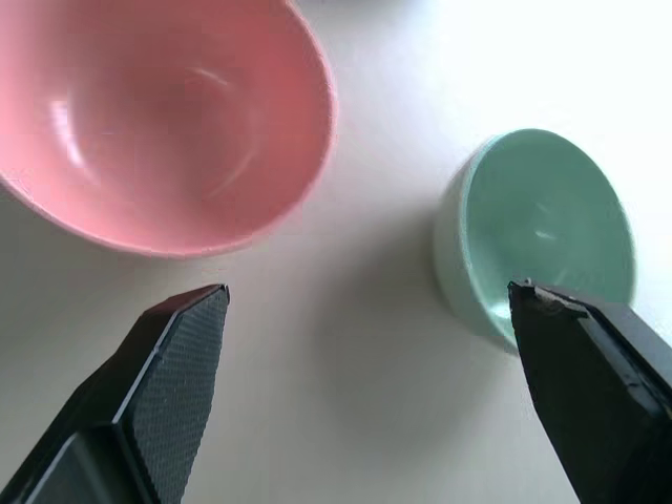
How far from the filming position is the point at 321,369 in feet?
0.708

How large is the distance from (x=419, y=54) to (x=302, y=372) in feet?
0.723

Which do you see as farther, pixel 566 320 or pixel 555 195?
pixel 555 195

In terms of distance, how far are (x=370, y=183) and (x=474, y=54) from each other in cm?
14.3

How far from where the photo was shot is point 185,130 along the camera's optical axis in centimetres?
20.6

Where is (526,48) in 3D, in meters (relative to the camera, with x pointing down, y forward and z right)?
(-0.161, 0.327, 0.157)

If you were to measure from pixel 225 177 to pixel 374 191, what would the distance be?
0.291 feet

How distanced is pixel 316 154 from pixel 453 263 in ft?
0.272

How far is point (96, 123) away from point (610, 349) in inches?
8.22

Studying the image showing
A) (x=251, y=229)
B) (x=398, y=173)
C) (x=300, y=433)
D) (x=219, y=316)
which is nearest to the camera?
(x=219, y=316)

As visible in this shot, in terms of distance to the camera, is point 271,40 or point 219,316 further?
point 271,40

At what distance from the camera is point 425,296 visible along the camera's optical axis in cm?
24.9

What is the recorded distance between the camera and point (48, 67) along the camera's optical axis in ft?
0.551

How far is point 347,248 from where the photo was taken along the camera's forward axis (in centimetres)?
23.3

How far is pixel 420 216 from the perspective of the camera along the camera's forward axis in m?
0.258

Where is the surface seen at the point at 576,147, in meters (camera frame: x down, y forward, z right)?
(-0.058, 0.230, 0.138)

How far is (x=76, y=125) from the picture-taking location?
0.595 feet

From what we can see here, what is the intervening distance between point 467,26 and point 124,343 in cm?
32.6

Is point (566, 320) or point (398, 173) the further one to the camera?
point (398, 173)

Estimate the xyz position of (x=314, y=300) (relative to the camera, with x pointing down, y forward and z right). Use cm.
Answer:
(2.6, 22.0, -0.8)

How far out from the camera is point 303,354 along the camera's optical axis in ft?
0.700

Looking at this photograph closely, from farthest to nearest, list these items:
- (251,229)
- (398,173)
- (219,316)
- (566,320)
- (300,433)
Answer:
1. (398,173)
2. (300,433)
3. (251,229)
4. (219,316)
5. (566,320)

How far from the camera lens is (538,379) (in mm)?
86
